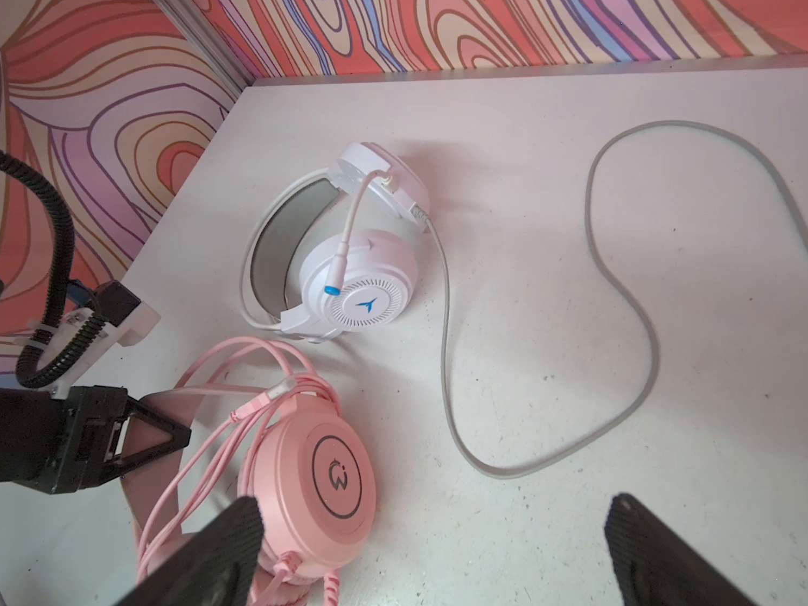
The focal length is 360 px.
- Nudging the white headphones at x=359, y=272 sideways with fingers on its left side in the camera's view: away from the gripper or toward the gripper?
[a] away from the gripper
[b] toward the gripper
- [b]
- Would a leftward sideways sweep of the gripper, in the camera's view, be the direction that could clip the white headphones at x=359, y=272?
[a] yes
[b] no
- [a]
